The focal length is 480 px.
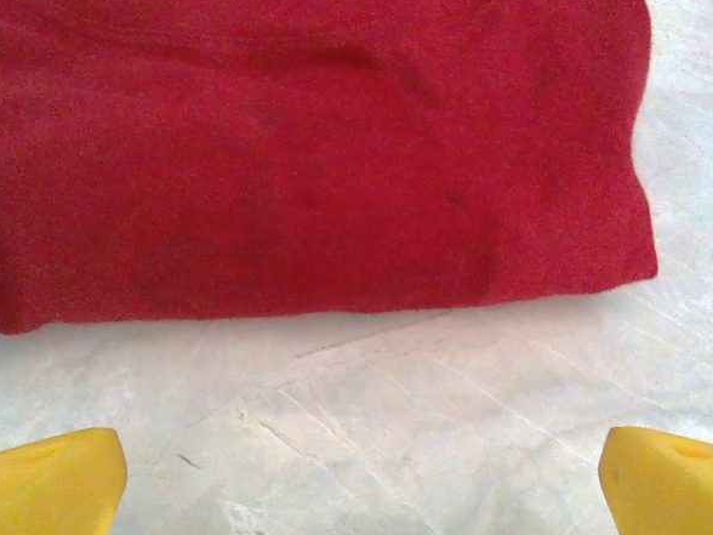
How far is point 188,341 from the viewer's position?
0.143 m

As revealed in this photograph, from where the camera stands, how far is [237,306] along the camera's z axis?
0.127m

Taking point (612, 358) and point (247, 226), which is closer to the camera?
point (247, 226)

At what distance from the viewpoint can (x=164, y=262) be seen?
0.118 m

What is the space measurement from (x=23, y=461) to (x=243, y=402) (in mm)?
62

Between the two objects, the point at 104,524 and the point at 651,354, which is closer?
the point at 104,524

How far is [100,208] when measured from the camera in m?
0.113

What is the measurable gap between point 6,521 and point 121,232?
0.219 ft

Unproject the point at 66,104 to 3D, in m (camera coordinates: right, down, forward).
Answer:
(-0.072, -0.040, 0.118)

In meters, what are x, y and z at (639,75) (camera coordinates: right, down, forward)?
(0.080, -0.054, 0.133)

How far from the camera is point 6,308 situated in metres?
0.119

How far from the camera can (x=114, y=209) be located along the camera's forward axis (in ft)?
0.372

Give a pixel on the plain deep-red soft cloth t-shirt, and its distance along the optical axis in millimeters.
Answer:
(304, 152), 122 millimeters

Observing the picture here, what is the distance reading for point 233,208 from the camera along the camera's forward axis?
116 millimetres

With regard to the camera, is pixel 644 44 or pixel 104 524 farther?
pixel 644 44

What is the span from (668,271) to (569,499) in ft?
0.276

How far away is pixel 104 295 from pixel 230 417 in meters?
0.046

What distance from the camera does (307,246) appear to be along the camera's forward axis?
0.121m
